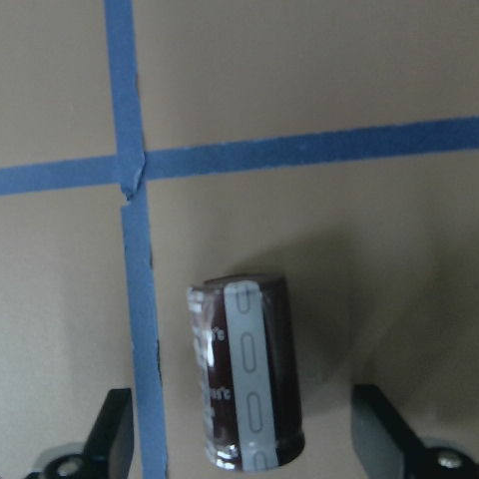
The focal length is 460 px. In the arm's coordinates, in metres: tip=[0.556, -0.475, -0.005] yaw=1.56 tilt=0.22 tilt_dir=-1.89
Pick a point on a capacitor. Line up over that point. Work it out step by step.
Capacitor: pixel (242, 370)
Where the gripper would land: (240, 406)
Gap right in the image ≈ 0.006 m
Gap up in the image ≈ 0.024 m
Image right, in the arm's axes = (cos(yaw), sin(yaw)) = (cos(1.56), sin(1.56)) = (0.011, 1.000)
Image up, in the arm's axes = (-sin(yaw), cos(yaw)) = (-1.000, 0.011)
Move = gap right · image right + gap up · image up = 0.006 · (0.011, 1.000) + 0.024 · (-1.000, 0.011) = (-0.024, 0.006) m
New position = tip + move = (0.556, -0.475) + (-0.024, 0.006) = (0.532, -0.469) m
Distance to move = √((-0.024)² + 0.006²) = 0.025 m
Lined up to begin with (within 0.02 m)? 0.025 ≥ 0.02, so no
